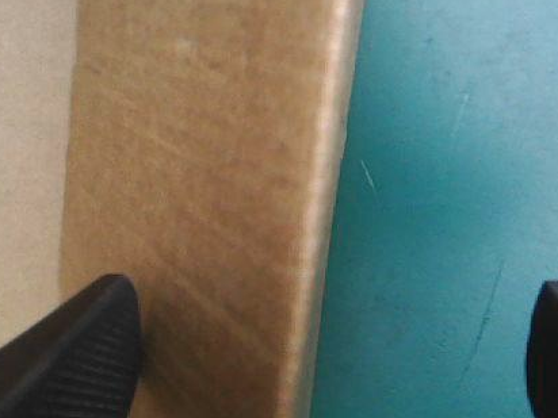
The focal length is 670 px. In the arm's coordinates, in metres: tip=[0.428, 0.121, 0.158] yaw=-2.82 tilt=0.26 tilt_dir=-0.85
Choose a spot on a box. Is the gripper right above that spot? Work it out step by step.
Box: pixel (207, 100)
Going straight down, the gripper lands at: (334, 325)
Error right in the image ≈ -0.021 m
Error up in the image ≈ 0.041 m
Image right, in the arm's axes = (cos(yaw), sin(yaw)) = (cos(-2.82), sin(-2.82)) = (-0.949, -0.316)
Image up, in the arm's axes = (-sin(yaw), cos(yaw)) = (0.316, -0.949)
Move = error right × image right + error up × image up = -0.021 × (-0.949, -0.316) + 0.041 × (0.316, -0.949) = (0.033, -0.032) m
Goal = tip + move = (0.428, 0.121) + (0.033, -0.032) = (0.461, 0.089) m
Length of the move = √(0.033² + (-0.032)²) = 0.046 m
Lined up (within 0.02 m)? 0.046 ≥ 0.02, so no
